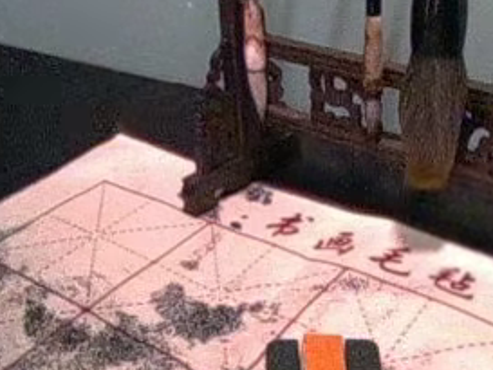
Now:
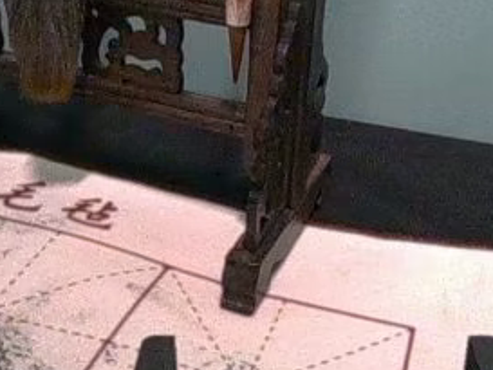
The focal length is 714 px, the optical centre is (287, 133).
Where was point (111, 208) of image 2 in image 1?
[469, 279]
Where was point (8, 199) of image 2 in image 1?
[382, 262]
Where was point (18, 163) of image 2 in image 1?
[385, 228]
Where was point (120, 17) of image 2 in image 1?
[492, 120]
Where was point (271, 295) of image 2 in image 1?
out of view
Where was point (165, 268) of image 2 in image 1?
out of view
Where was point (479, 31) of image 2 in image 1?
out of view
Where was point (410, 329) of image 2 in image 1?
out of view
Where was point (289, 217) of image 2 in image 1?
out of view
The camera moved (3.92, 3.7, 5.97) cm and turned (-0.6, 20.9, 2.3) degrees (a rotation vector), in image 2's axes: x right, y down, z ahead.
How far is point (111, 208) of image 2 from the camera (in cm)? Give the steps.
In image 1: (469, 279)
Lens distortion: small
With the camera's turn undone = (469, 279) rotated by (0.6, -20.9, -2.3) degrees = (210, 265)
Disparity in x = 210 − 111 = 99 px
Pixels from centre = 210 − 287 = -77 px
Depth = (focal length × move right − pixels from centre × move ahead) / disparity = (714 × 3.92 − (-77) × 5.97) / 99 = (2798.88 − (-459.69)) / 99 = 3258.57 / 99 = 32.9 cm
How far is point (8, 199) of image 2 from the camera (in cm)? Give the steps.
In image 1: (382, 262)
Lens distortion: small
With the camera's turn undone = (382, 262) rotated by (0.6, -20.9, -2.3) degrees = (123, 258)
Disparity in x = 123 − 8 = 115 px
Pixels from centre = 123 − 287 = -164 px
Depth = (focal length × move right − pixels from centre × move ahead) / disparity = (714 × 3.92 − (-164) × 5.97) / 115 = (2798.88 − (-979.08)) / 115 = 3777.96 / 115 = 32.9 cm
